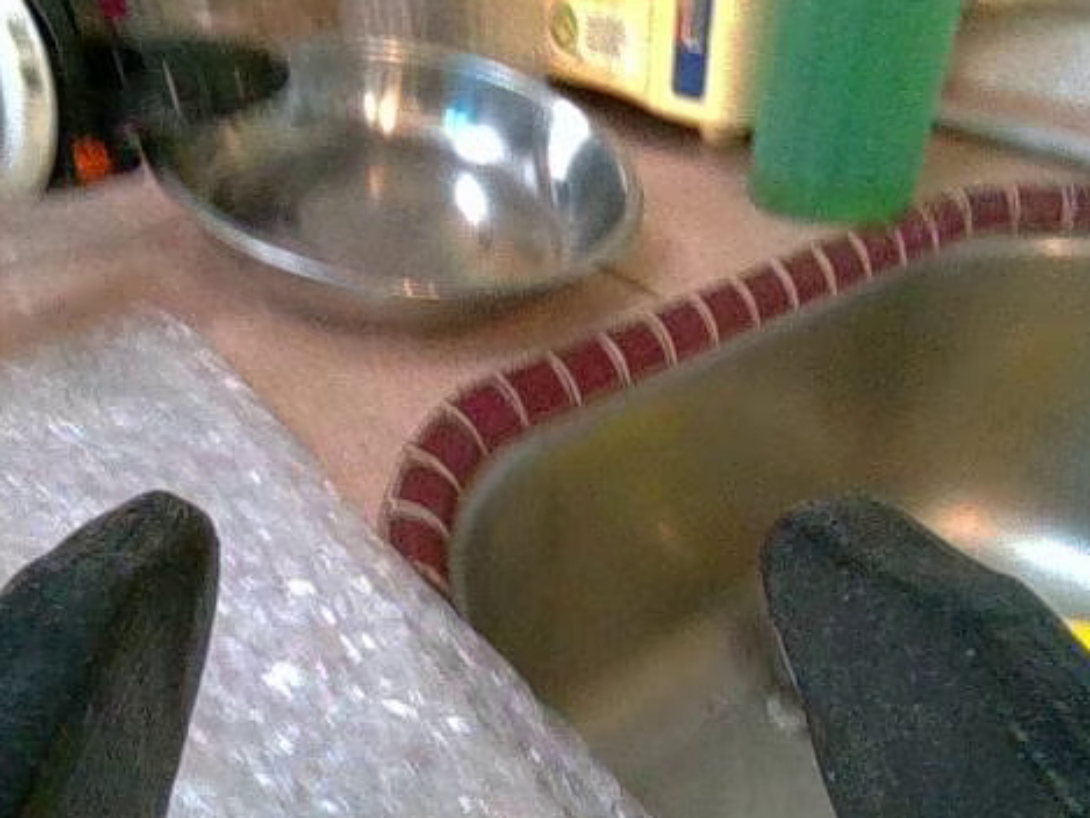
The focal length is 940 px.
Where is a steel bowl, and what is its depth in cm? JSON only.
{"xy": [421, 184], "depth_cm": 36.7}
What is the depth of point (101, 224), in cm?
39.6
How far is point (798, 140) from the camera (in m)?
0.33
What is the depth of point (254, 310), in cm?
31.6
